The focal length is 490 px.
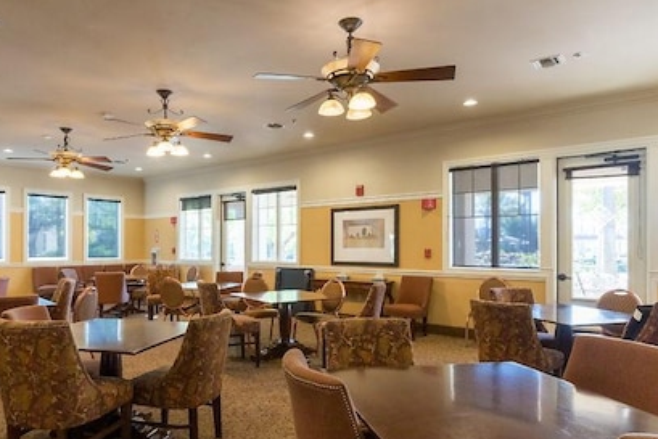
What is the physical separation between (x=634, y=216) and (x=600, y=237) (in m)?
0.41

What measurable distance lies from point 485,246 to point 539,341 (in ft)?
10.3

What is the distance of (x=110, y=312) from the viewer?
868 centimetres

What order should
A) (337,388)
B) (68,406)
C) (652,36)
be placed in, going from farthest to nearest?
(652,36) → (68,406) → (337,388)

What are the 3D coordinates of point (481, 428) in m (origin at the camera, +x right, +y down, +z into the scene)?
(0.50, 0.69, 1.65)

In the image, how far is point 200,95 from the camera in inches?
213

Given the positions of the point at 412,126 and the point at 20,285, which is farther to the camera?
the point at 20,285

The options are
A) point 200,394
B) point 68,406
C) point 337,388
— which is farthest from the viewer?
point 200,394

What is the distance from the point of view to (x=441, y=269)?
7.32 m

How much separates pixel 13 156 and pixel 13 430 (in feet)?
25.1

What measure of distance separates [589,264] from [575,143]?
4.88 feet

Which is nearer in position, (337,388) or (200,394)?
(337,388)

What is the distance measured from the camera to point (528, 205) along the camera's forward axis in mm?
6761

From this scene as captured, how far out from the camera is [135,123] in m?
6.40

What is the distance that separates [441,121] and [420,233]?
5.46 feet

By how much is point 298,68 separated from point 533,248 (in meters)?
3.99

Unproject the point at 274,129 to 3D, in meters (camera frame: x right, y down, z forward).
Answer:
(-0.83, -1.31, 7.14)

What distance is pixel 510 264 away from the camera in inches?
271

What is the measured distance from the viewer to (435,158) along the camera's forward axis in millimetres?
7456

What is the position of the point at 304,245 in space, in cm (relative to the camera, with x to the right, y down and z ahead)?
(-47, 48, 881)

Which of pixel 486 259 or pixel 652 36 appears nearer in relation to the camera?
pixel 652 36

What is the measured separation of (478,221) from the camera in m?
7.15

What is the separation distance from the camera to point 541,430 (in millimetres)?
1664
